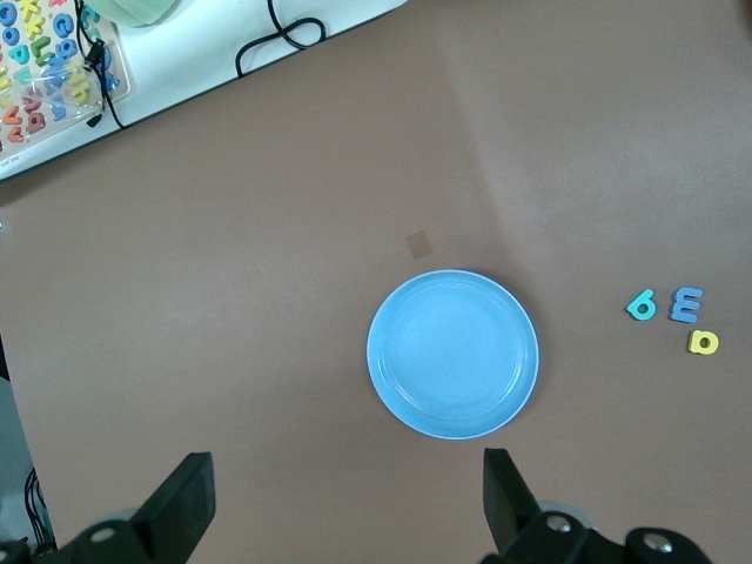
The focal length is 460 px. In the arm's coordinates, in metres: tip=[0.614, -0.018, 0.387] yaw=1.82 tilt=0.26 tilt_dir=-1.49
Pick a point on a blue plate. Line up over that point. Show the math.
Blue plate: pixel (452, 343)
Going straight down, the gripper lands at: (454, 324)
Error right in the picture ≈ -0.002 m
Error up in the picture ≈ -0.023 m
Picture right, in the arm's axes = (cos(yaw), sin(yaw)) = (cos(1.82), sin(1.82)) = (-0.247, 0.969)
Picture up, in the arm's axes = (-sin(yaw), cos(yaw)) = (-0.969, -0.247)
Move = error right × picture right + error up × picture up = -0.002 × (-0.247, 0.969) + (-0.023) × (-0.969, -0.247) = (0.023, 0.004) m
Target = tip + move = (0.614, -0.018) + (0.023, 0.004) = (0.637, -0.014) m
Distance to move = √(0.023² + 0.004²) = 0.023 m
Lined up before moving (within 0.02 m)? 0.023 ≥ 0.02, so no
